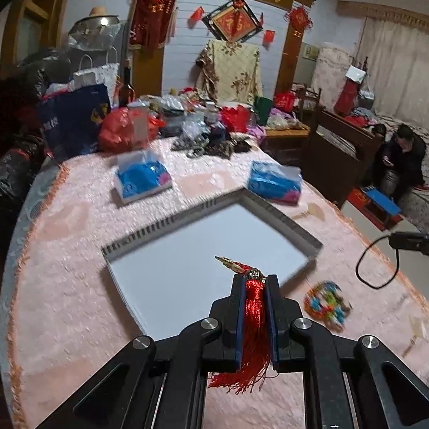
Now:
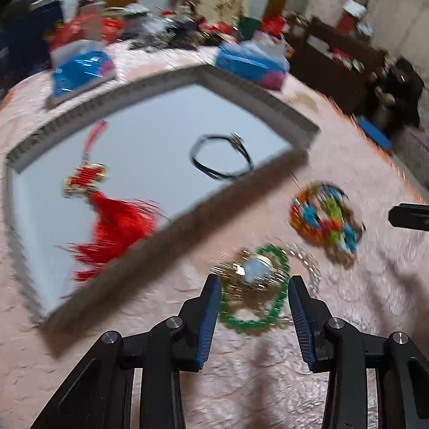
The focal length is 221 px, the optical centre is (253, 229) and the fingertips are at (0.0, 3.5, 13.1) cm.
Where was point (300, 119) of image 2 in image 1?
[311, 239]
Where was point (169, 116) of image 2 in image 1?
[223, 235]
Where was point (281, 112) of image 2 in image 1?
[298, 233]
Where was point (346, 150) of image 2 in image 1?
[342, 250]
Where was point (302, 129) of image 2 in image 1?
[312, 245]
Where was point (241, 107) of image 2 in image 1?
[270, 226]
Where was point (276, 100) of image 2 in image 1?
[294, 223]
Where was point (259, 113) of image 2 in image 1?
[282, 231]
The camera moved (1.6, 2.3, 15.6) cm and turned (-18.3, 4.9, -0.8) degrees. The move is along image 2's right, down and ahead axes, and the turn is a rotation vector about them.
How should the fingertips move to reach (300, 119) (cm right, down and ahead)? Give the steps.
Match in image 1: (311, 239)
Lens distortion: too large to triangulate
Depth by eye ≈ 24.0 cm
Right of the camera ≈ 5.7 cm
Down from the camera ≈ -13.4 cm
Offset = (right, down, depth) − fingertips = (5.7, -13.4, 24.0) − (0.0, 3.5, 13.1) = (5.7, -16.9, 10.9) cm
If I closed now, would that point be between the fingertips? no
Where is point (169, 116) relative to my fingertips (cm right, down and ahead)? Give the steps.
Match in image 1: (223, 235)
Lens distortion: too large to triangulate
Depth by eye ≈ 23.7 cm
Right of the camera ≈ -10.5 cm
Down from the camera ≈ -14.3 cm
Offset = (right, down, depth) − fingertips = (-10.5, -14.3, 23.7) − (0.0, 3.5, 13.1) = (-10.5, -17.8, 10.6) cm
If I closed now, would that point be between the fingertips? no
